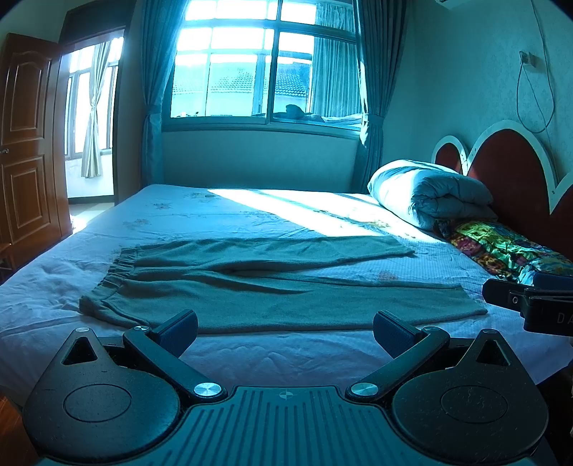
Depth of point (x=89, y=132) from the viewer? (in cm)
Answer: roughly 272 cm
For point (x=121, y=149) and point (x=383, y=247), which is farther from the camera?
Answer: point (x=121, y=149)
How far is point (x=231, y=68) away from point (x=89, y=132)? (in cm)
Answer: roughly 248 cm
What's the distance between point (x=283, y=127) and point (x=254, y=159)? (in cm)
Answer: roughly 34 cm
